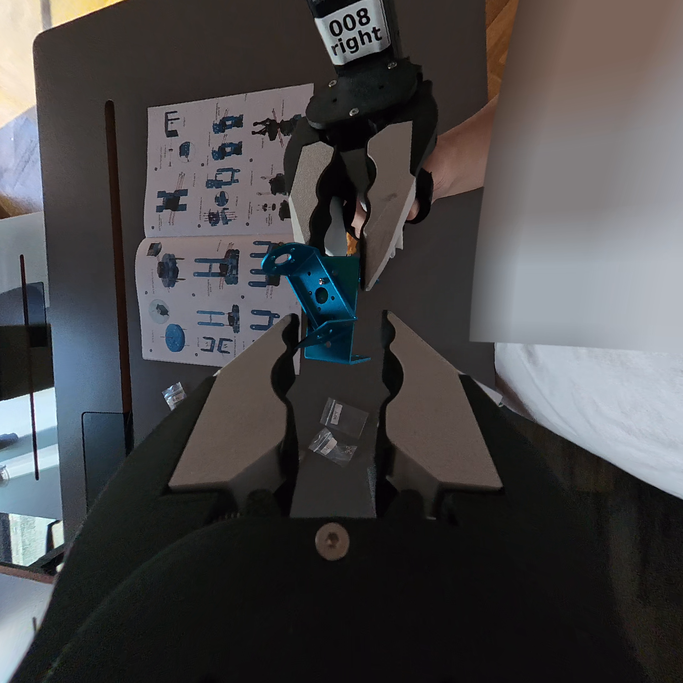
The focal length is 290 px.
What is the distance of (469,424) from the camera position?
0.076m

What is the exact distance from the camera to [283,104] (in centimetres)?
41.7

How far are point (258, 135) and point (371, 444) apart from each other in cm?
48.3

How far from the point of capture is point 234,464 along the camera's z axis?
0.067 m

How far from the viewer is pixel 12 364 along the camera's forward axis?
3.823ft

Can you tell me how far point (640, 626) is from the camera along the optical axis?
1256 millimetres

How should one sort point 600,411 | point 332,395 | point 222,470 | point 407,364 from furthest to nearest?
point 332,395
point 600,411
point 407,364
point 222,470

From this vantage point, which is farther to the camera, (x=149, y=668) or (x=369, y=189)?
(x=369, y=189)

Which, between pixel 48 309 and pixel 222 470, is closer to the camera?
pixel 222 470

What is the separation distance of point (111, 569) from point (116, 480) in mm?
19

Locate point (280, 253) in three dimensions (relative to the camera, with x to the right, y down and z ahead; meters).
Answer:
(-0.028, -0.041, 0.133)

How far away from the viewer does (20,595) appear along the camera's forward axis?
117.6 centimetres

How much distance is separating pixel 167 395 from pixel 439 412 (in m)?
0.513

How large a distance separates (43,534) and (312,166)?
317.8 centimetres

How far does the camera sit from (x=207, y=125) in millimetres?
446

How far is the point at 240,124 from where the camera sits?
1.422 feet

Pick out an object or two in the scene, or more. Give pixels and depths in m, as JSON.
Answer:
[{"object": "dark table", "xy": [229, 51], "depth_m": 0.434}]

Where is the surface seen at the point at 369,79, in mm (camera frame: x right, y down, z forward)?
(18, -167, 182)
